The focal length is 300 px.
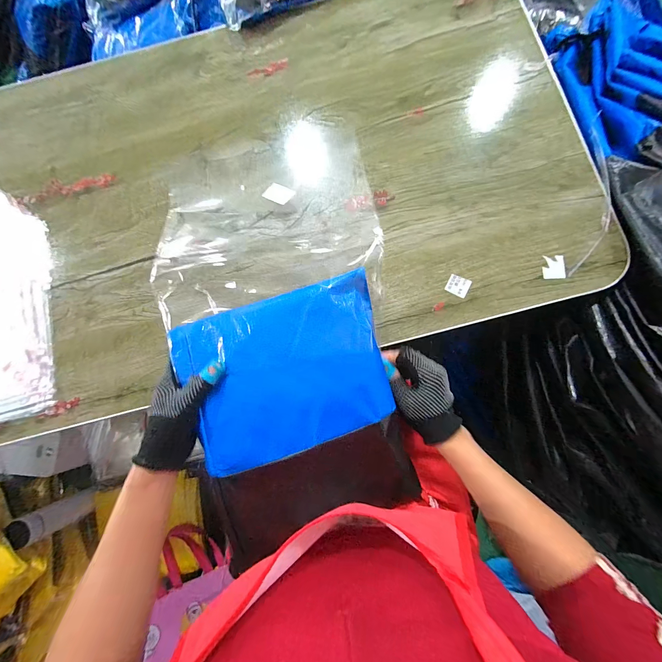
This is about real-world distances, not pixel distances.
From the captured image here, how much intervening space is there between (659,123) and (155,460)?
768mm

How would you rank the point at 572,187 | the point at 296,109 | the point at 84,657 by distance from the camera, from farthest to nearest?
the point at 296,109
the point at 572,187
the point at 84,657

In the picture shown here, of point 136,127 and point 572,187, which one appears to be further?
point 136,127

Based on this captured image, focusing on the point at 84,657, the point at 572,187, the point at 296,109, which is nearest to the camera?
the point at 84,657

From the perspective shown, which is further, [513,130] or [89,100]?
[89,100]

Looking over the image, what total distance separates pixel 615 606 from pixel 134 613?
17.88 inches

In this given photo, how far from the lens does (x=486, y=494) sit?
1.106ft

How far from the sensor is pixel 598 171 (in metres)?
0.44

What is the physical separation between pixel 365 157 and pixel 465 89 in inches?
7.46

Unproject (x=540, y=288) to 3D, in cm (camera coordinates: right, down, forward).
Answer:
(29.2, -6.0, 42.1)

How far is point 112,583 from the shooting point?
0.959 feet

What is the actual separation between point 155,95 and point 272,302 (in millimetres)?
455

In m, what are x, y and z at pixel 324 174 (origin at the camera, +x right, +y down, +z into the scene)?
(-0.009, -0.240, 0.464)

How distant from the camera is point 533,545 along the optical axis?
31.4 cm

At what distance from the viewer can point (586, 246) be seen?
0.42m

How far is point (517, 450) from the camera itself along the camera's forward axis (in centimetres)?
54.1

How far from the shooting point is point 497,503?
0.33m

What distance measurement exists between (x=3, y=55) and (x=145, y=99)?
1.26 m

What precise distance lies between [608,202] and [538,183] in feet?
0.32

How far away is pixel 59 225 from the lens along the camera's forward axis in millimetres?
479

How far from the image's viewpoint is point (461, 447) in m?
0.36

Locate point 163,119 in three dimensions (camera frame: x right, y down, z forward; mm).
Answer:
(-279, -351, 502)

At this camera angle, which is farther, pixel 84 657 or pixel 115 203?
pixel 115 203
